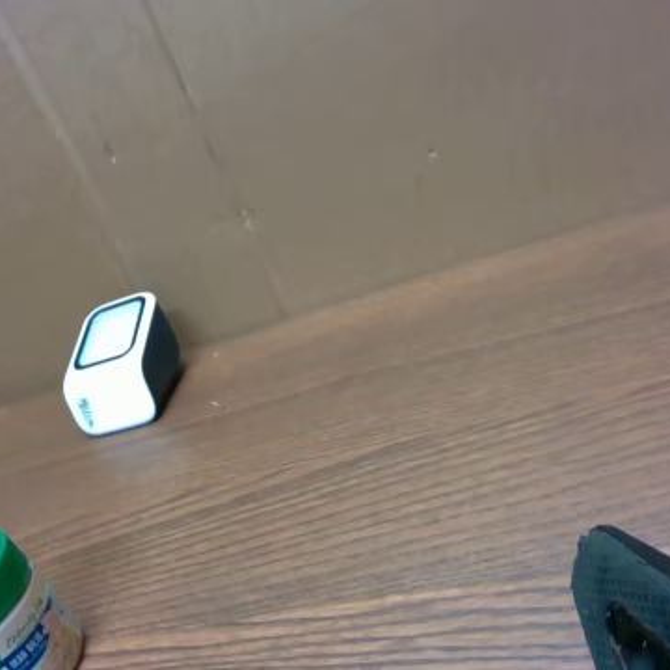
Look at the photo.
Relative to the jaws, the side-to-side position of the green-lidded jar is 13.7 cm to the left.
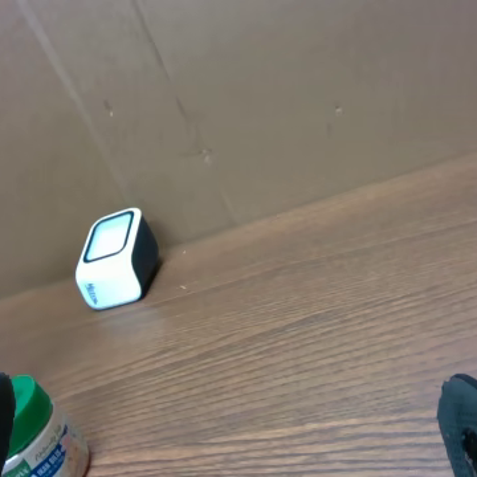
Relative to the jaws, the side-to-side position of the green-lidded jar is 13.7 cm to the left.
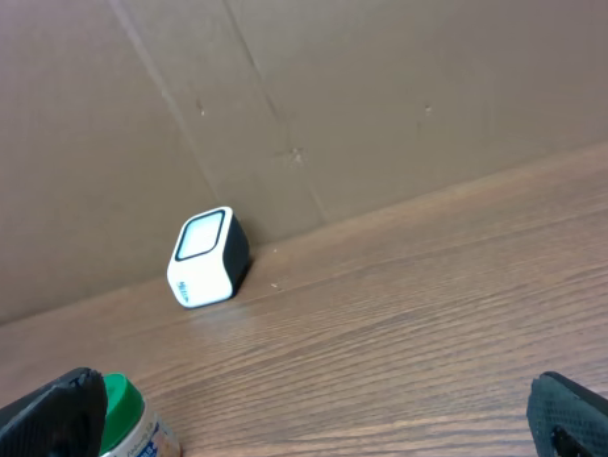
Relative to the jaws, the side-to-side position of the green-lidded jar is 13.9 cm to the left.
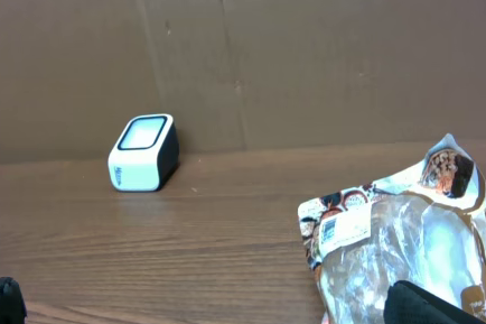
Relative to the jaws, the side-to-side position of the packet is 12.1 cm to the right.
